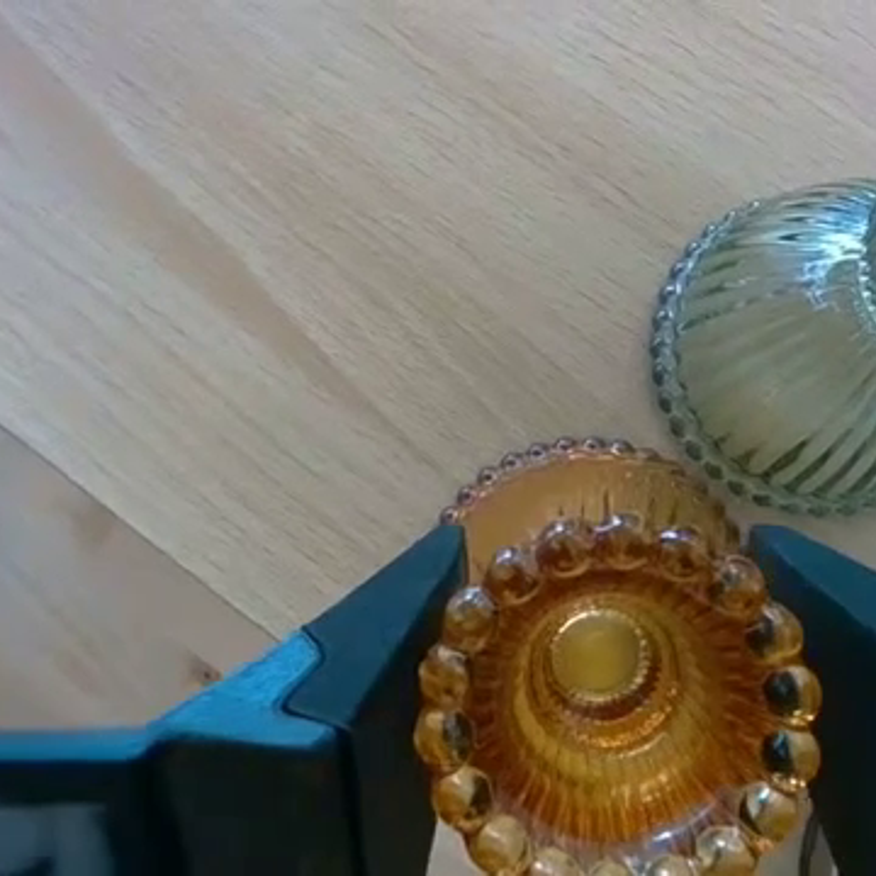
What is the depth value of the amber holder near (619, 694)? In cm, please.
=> 7.9
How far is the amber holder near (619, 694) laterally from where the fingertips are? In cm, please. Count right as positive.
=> -0.4
